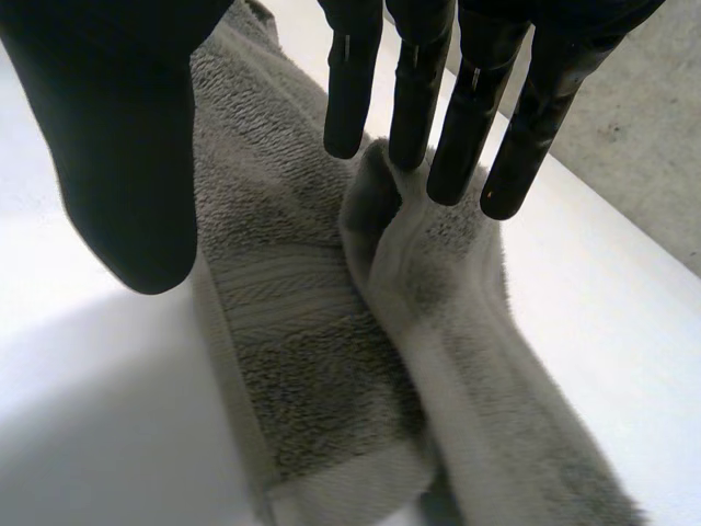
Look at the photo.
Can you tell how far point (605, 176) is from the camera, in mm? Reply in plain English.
Measured from the camera, point (605, 176) is 608 mm away.
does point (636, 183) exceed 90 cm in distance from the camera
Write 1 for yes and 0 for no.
0
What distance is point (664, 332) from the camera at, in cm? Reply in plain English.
The range from the camera to point (664, 332) is 40.5 cm.
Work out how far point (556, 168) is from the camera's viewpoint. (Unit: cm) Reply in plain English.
The z-distance from the camera to point (556, 168) is 60.4 cm.
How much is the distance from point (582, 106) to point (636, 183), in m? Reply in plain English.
Measured point to point, point (582, 106) and point (636, 183) are 0.130 m apart.
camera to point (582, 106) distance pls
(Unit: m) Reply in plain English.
The camera is separated from point (582, 106) by 0.601 m.
